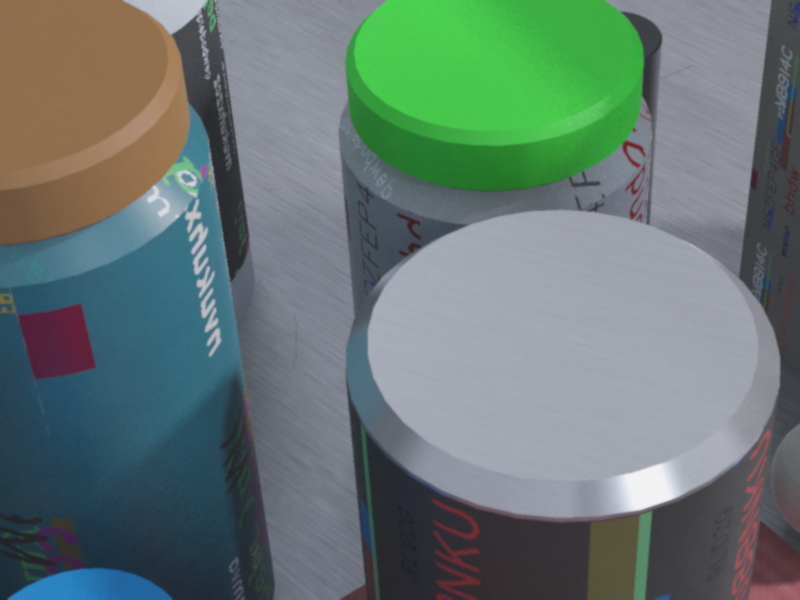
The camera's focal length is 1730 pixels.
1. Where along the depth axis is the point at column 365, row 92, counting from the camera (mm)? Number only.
344
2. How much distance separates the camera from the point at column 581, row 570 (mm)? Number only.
278
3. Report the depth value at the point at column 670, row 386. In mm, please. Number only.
284
